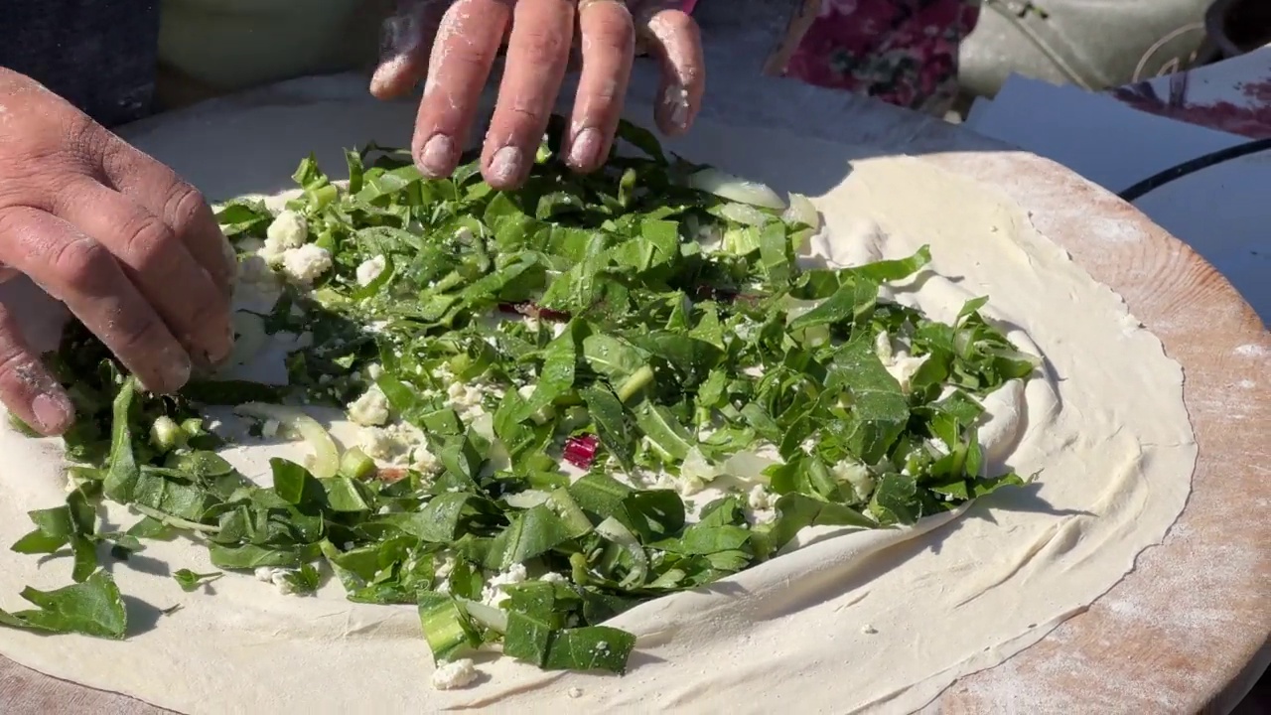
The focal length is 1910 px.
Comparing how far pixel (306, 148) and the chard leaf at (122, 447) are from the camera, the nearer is the chard leaf at (122, 447).
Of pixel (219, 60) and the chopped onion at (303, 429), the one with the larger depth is pixel (219, 60).
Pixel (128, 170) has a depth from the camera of 71 cm.
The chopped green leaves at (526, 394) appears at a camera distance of 72 cm.
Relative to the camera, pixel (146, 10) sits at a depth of 85 cm.
